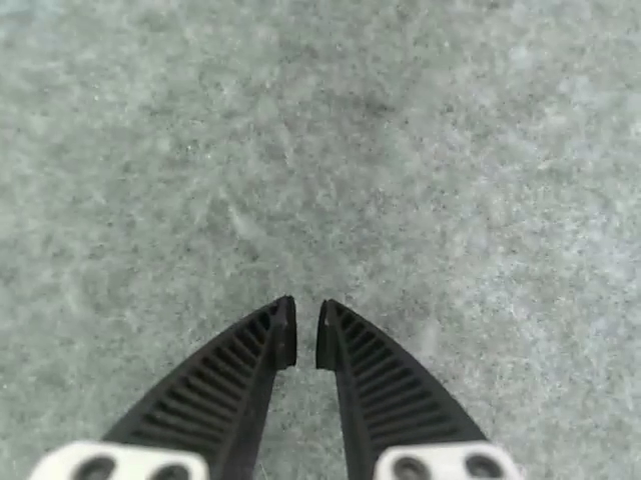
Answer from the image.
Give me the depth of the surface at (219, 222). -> Estimated at 13.6 cm.
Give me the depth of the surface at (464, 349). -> Estimated at 14.1 cm.
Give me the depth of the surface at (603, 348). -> Estimated at 14.7 cm.
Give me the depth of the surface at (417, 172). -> Estimated at 14.5 cm.
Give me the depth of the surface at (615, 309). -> Estimated at 14.9 cm.
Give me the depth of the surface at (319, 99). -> Estimated at 14.4 cm.
